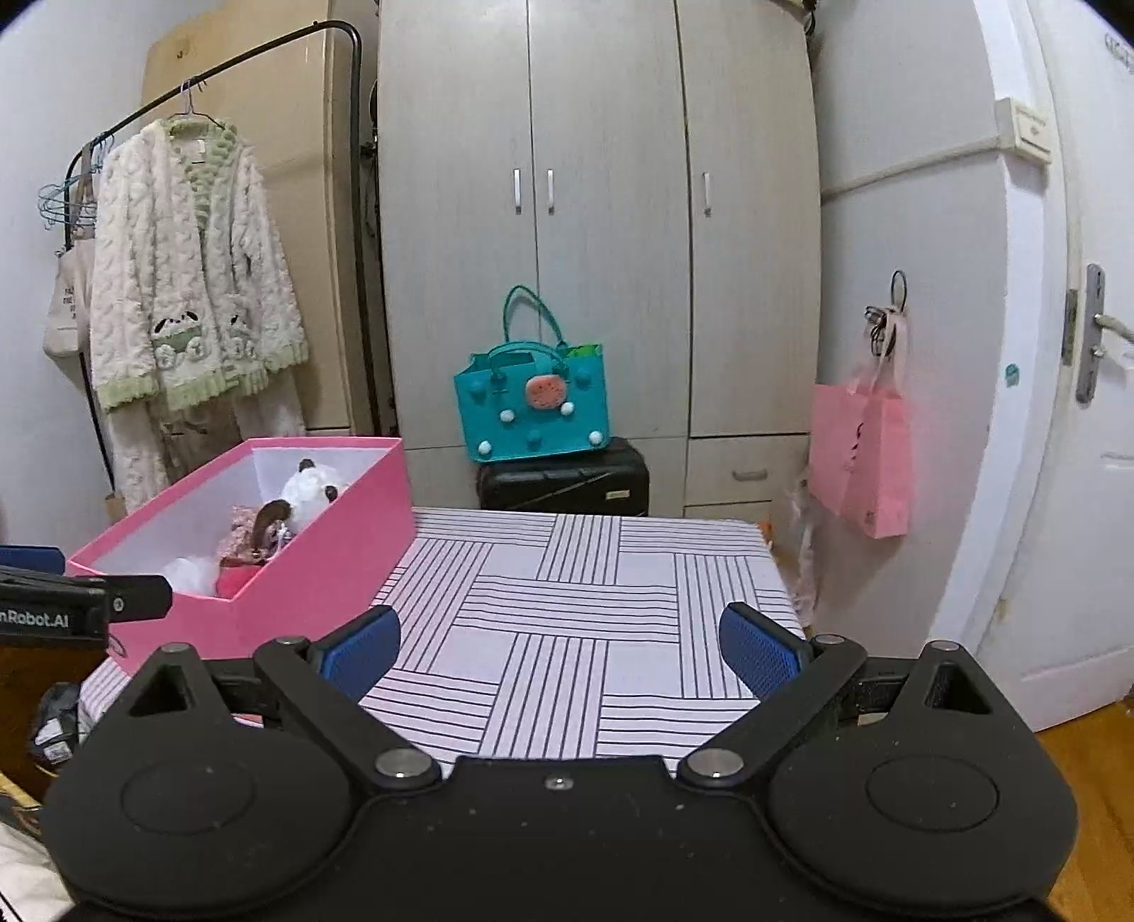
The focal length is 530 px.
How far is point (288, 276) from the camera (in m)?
1.058
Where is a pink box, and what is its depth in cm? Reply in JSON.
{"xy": [334, 561], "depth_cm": 36.4}
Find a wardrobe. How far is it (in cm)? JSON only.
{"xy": [603, 213], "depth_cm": 102.9}
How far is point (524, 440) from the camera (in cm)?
104.9
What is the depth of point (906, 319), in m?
0.788
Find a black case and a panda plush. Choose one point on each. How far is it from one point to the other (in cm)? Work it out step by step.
Black case: at (564, 479), depth ~ 103.1 cm
Panda plush: at (312, 490), depth ~ 44.4 cm
Offset across the image ~ 23.5 cm
Depth offset = 103.1 - 44.4 = 58.7 cm
Straight-line distance = sqrt(offset across the image**2 + depth offset**2) = sqrt(23.5**2 + 58.7**2) = 63.2 cm
